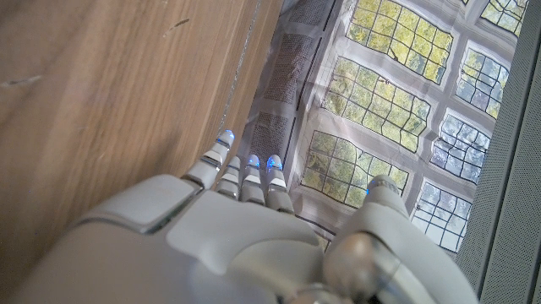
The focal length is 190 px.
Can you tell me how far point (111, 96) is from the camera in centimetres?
11.2

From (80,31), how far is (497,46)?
3.534ft

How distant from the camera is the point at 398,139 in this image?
1.959 ft

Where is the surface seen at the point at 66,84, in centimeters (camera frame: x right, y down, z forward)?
(-9.6, -3.2, 8.7)

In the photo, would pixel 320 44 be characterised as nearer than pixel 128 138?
No

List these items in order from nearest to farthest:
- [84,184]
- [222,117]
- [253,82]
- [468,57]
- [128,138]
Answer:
1. [84,184]
2. [128,138]
3. [222,117]
4. [253,82]
5. [468,57]

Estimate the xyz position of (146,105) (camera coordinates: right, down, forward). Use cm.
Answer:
(-9.7, -3.8, 14.3)

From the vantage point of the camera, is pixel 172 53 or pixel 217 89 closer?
pixel 172 53

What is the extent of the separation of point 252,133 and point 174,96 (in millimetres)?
436

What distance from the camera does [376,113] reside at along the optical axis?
58.1 cm

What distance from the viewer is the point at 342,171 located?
0.545m

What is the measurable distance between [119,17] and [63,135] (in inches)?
2.53

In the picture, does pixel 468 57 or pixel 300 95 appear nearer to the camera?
pixel 300 95

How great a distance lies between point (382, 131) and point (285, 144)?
305 millimetres

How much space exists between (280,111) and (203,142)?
1.120 feet

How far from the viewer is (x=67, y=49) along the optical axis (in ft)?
0.274

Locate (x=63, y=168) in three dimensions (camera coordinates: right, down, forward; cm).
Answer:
(-10.9, 0.5, 9.7)

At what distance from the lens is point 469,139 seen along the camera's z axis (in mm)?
643

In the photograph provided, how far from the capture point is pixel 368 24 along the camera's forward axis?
594mm

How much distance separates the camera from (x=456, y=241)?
2.108ft

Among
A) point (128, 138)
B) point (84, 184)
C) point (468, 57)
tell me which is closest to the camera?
point (84, 184)

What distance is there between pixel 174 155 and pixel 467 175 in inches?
35.22

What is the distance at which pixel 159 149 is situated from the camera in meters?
0.177
